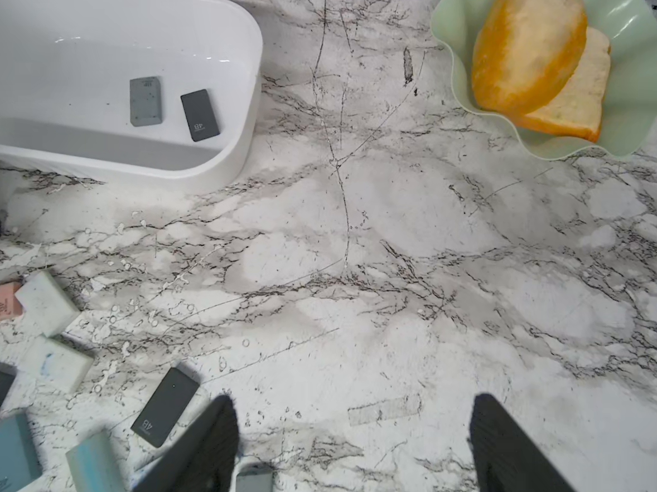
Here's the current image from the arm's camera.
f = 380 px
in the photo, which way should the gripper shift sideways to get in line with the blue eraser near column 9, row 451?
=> left
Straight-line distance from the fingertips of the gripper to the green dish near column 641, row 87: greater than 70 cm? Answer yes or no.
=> no
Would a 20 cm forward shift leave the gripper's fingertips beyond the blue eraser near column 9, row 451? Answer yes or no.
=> yes
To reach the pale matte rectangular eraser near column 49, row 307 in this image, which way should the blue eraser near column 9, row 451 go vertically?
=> up
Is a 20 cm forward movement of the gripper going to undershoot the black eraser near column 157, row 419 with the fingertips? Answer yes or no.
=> no
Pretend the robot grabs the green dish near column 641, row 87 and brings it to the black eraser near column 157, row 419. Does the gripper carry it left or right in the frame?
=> left
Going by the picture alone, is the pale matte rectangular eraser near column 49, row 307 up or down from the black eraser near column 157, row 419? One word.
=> up
